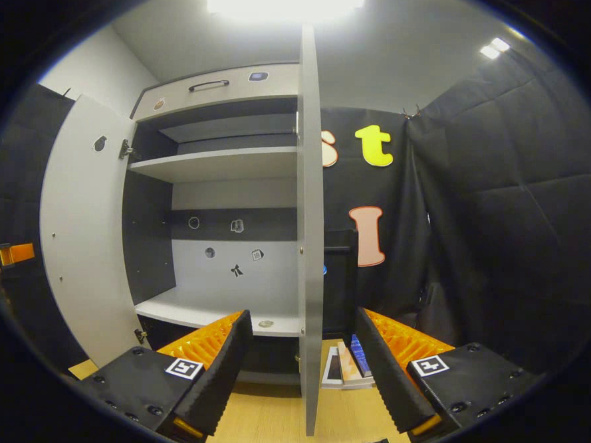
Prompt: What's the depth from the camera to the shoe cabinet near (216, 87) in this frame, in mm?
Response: 421 millimetres.

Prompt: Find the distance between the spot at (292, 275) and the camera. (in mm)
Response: 686 millimetres.

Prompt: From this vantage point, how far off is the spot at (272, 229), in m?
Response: 0.695 metres.

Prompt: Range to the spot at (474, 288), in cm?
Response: 55.5 centimetres.

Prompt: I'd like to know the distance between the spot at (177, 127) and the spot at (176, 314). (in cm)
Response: 63.4 centimetres.

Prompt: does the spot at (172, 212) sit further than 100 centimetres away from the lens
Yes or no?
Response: No.

